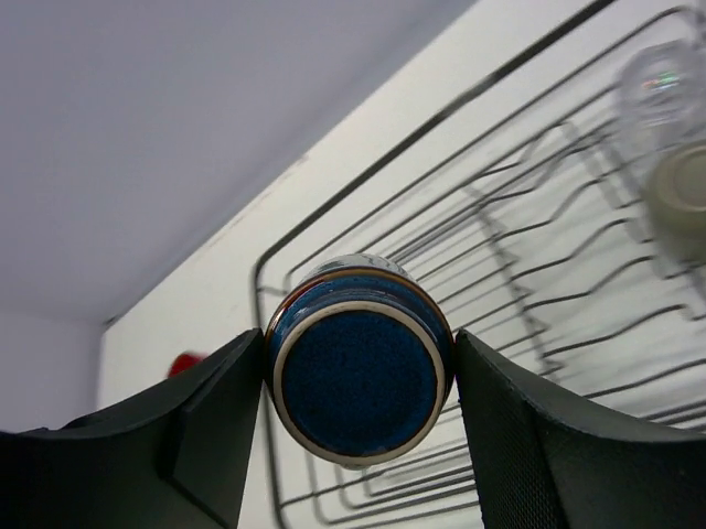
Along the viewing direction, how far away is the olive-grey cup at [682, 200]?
Around 24.2 centimeters.
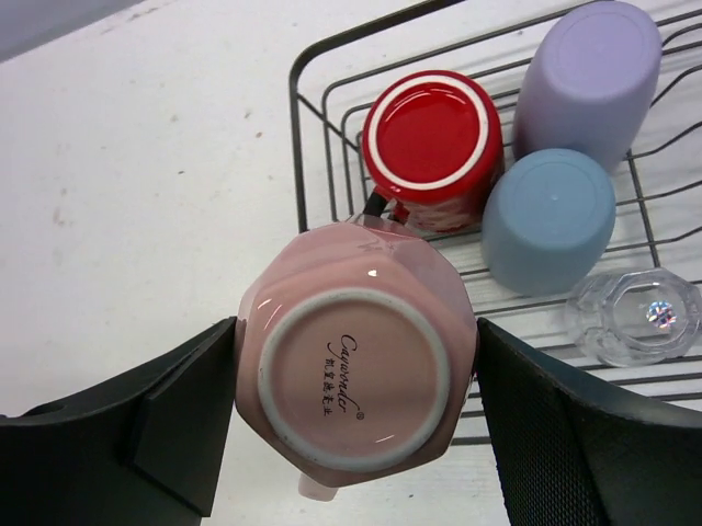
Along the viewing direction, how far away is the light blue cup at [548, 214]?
Around 20.4 centimeters.
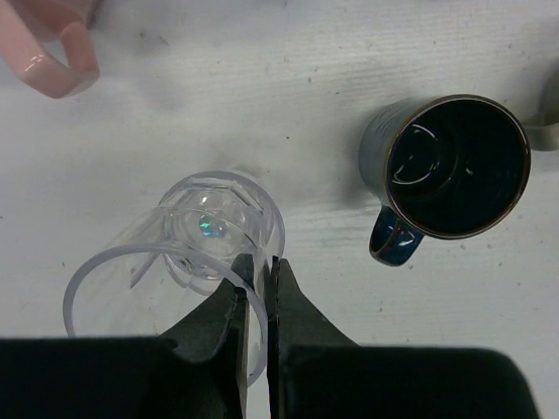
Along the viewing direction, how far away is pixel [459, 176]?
Around 21.6 centimeters.
